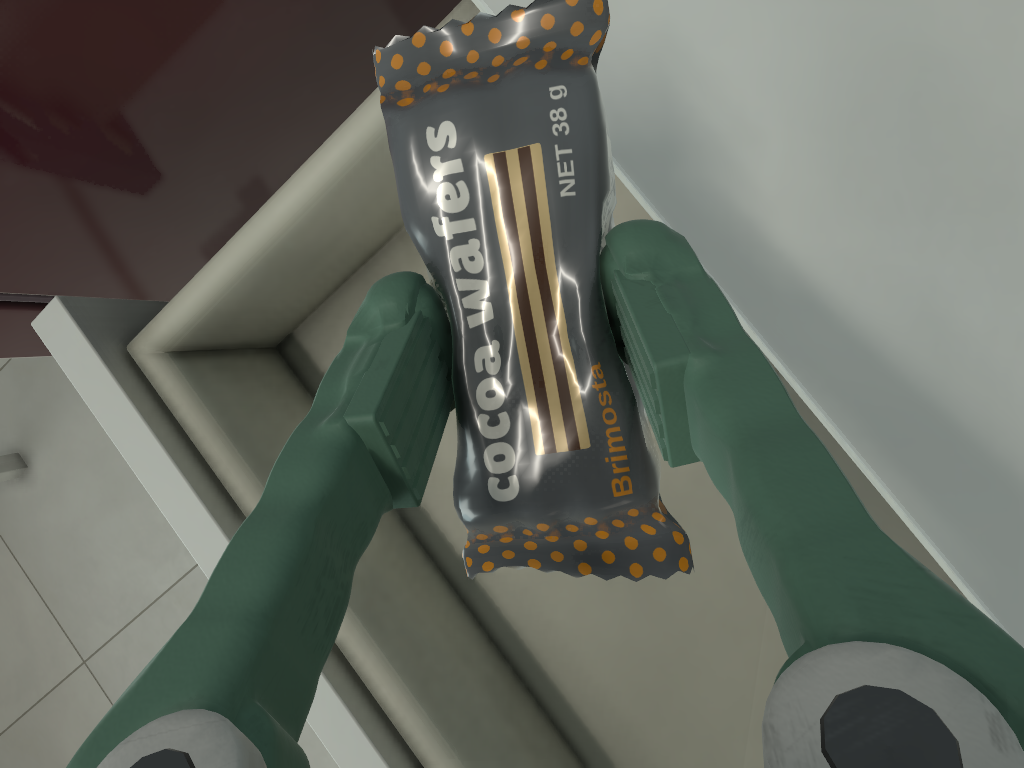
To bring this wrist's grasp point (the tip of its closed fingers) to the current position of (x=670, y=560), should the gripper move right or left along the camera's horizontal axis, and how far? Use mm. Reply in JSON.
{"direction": "right", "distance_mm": 28}

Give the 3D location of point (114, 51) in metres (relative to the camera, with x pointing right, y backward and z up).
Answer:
(-0.152, -0.257, 0.127)

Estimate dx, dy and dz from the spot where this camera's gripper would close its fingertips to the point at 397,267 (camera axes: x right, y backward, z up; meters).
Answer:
(-0.061, -0.206, 0.045)

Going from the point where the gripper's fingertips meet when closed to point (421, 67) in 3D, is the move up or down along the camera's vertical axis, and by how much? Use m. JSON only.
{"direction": "up", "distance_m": 0.049}

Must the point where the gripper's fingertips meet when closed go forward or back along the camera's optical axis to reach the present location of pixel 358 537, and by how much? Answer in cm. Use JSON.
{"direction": "back", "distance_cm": 3.1}

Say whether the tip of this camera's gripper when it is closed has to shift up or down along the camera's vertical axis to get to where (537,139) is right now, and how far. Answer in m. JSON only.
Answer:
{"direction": "up", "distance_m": 0.029}

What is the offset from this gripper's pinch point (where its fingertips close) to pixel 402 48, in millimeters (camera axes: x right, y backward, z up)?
(-25, 1, 53)

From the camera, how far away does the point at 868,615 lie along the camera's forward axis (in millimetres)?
61

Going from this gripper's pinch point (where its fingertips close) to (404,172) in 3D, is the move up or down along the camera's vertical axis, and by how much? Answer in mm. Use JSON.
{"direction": "up", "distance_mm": 25}

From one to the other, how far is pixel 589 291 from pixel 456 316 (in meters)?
0.025

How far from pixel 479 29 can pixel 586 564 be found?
0.354ft

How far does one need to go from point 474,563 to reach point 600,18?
110 millimetres

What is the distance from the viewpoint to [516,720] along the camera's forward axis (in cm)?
31.6

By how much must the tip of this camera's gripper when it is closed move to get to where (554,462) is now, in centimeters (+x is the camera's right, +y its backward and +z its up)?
(0.4, 1.2, -2.8)

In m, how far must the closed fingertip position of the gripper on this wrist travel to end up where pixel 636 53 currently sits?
0.097

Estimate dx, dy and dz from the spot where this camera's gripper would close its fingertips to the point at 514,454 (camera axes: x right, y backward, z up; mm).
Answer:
(-3, 10, -27)

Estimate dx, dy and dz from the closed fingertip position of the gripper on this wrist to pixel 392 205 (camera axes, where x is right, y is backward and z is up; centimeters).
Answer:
(-5.9, -17.6, 6.9)

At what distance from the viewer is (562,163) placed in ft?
0.383

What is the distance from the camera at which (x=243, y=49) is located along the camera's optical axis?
0.972 feet

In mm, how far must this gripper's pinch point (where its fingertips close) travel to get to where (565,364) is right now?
17
